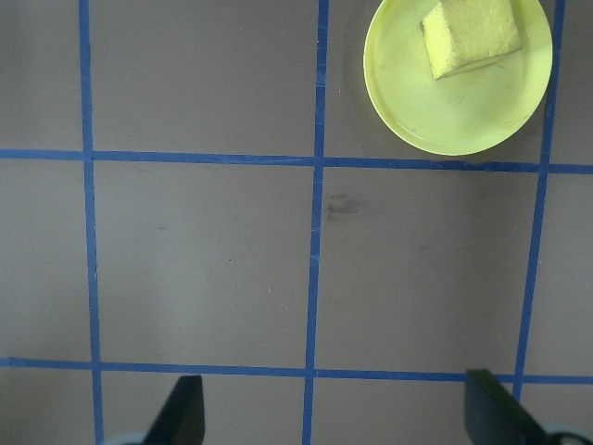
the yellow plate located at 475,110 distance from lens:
437 mm
